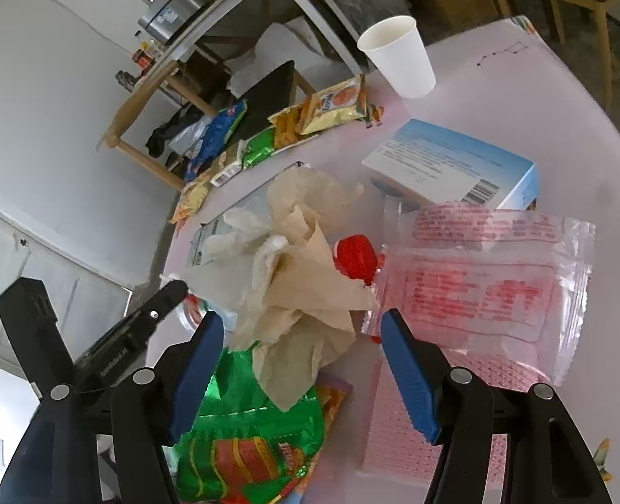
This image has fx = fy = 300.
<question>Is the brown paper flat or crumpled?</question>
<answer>The brown paper is crumpled.</answer>
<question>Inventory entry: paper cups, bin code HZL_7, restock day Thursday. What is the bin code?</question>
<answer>The bin code is HZL_7.</answer>
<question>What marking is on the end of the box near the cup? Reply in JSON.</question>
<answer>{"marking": "barcode"}</answer>
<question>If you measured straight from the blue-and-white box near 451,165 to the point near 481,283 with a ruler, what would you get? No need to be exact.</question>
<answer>4 inches</answer>
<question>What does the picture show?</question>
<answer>A gripper reaches over a pale table holding crumpled brown paper, snack packets, a box, clear and pink plastic packaging and a paper cup.</answer>
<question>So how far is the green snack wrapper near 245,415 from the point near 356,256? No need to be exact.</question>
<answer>6 inches</answer>
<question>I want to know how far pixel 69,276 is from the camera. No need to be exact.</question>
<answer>58 inches</answer>
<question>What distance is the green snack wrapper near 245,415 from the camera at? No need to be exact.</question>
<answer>8 inches</answer>
